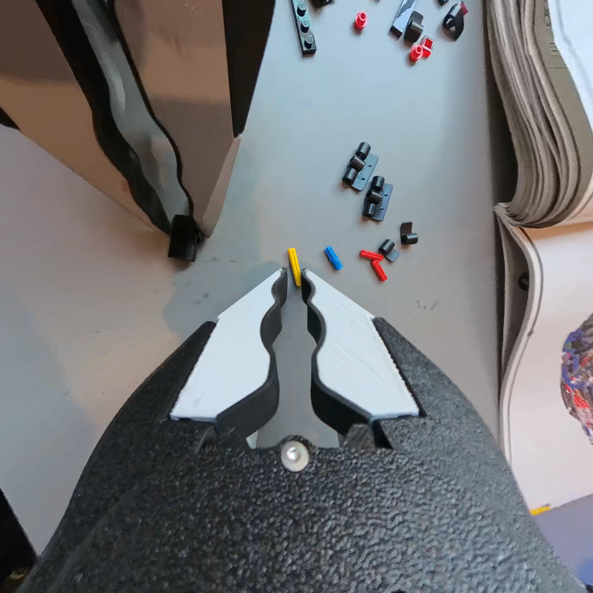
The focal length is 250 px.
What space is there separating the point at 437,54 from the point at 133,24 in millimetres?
184

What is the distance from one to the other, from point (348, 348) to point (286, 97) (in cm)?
14.7

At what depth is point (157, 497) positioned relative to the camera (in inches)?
1.78

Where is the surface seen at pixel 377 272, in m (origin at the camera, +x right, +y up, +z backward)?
(0.054, 0.016, -0.165)

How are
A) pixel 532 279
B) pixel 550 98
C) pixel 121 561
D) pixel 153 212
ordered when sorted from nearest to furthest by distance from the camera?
pixel 121 561
pixel 153 212
pixel 550 98
pixel 532 279

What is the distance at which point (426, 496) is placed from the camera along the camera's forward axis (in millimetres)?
46

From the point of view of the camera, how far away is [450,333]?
0.184 meters

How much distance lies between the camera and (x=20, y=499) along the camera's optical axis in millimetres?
140

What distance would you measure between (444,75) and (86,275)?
9.78 inches

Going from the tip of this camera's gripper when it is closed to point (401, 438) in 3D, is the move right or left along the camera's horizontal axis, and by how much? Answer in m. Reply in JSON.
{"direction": "right", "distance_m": 0.025}

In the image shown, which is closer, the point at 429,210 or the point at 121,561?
the point at 121,561

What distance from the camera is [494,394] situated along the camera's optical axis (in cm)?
19.9

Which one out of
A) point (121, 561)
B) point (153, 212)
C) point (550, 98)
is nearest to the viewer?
point (121, 561)

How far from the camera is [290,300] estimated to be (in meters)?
0.158

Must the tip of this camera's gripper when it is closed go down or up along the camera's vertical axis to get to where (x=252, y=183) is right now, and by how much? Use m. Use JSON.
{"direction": "up", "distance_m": 0.052}

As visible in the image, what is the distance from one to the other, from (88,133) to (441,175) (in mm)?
190

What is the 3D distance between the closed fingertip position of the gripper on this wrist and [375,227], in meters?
0.062

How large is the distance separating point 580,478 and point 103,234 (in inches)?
16.74

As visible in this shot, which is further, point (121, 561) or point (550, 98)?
point (550, 98)

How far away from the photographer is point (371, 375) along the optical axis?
74 mm

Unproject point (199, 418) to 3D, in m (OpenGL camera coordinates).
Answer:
(-0.024, -0.031, -0.063)

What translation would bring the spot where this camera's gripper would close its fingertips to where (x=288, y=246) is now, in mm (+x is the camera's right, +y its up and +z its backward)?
(-4, 17, -1)

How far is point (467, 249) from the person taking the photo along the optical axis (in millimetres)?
179

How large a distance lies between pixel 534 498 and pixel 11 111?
0.399m

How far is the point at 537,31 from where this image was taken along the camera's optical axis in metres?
0.142

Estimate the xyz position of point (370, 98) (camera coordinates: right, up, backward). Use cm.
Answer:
(4.5, 12.2, -15.3)

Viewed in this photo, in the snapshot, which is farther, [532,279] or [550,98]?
[532,279]
